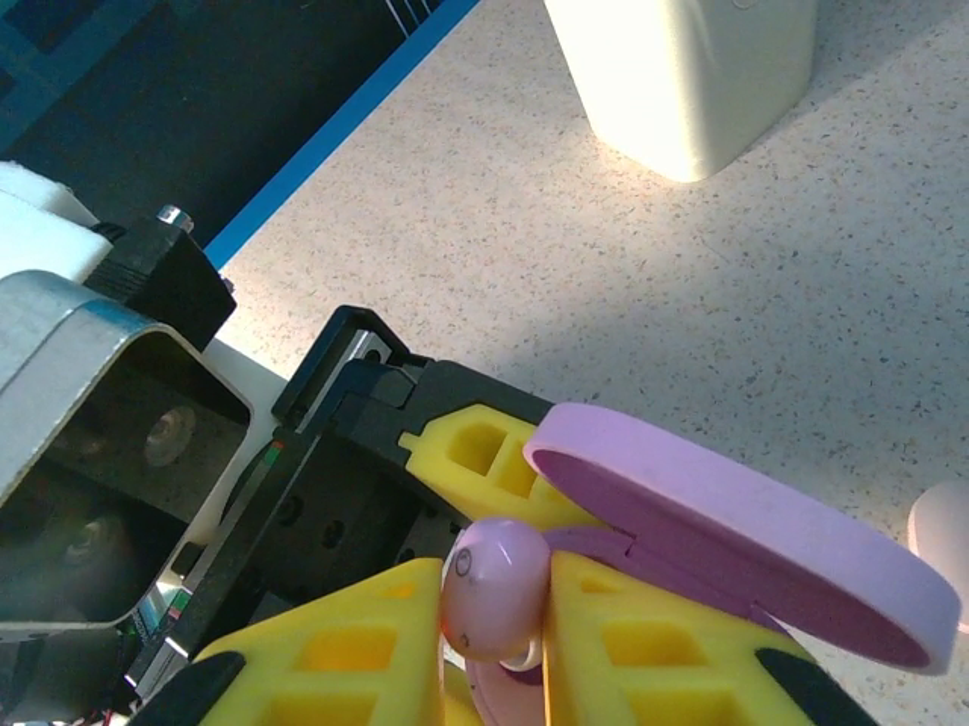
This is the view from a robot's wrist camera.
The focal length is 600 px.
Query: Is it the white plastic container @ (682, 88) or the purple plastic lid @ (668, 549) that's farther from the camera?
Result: The white plastic container
